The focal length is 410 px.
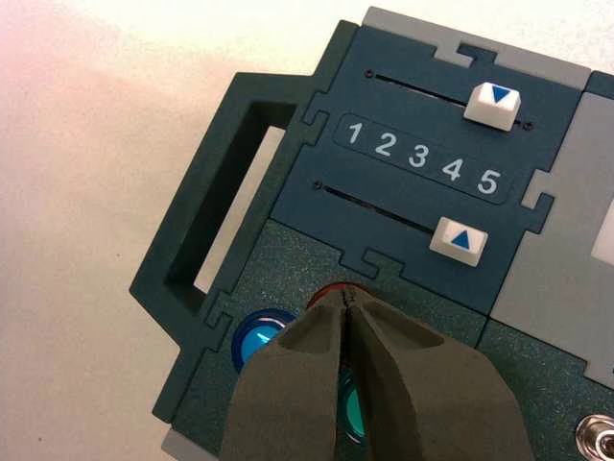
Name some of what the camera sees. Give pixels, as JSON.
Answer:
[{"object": "red button", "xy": [330, 288]}]

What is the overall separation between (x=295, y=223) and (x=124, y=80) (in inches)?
8.90

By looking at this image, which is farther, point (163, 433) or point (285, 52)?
point (285, 52)

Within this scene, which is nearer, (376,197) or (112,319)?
(376,197)

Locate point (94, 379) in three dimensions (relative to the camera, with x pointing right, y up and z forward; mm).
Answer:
(-145, -102, 282)

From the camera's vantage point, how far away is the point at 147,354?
27.6 cm

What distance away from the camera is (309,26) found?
0.291 meters

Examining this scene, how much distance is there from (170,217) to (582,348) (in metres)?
0.178

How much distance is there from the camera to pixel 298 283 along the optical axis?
0.569ft

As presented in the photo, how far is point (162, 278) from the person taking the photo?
18.8 centimetres

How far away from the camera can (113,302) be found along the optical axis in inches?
11.36

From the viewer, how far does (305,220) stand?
0.581ft

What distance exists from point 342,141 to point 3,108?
0.317 metres

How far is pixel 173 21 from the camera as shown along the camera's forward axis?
0.318 meters

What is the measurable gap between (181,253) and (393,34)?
0.455 ft

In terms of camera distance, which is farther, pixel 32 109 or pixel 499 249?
pixel 32 109

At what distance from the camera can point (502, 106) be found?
151mm

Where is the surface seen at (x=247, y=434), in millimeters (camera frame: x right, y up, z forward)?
(-10, -35, 70)
